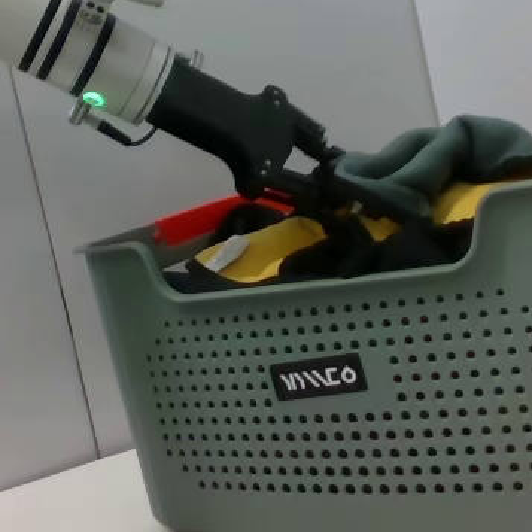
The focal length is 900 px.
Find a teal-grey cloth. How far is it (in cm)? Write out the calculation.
Pixel: (477, 151)
Opposite edges: (352, 197), (530, 134)
Size in pixels = sqrt((530 - 352)^2 + (197 - 134)^2) = 189 px
Physical size ≈ 11.7 cm
Depth = focal length * physical size / size in pixels = 900 * 11.7 / 189 = 55.7 cm
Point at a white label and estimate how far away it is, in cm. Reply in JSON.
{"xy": [228, 252], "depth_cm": 59.4}
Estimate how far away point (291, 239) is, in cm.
58.8
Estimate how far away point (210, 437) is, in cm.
53.8
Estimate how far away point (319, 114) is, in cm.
83.3
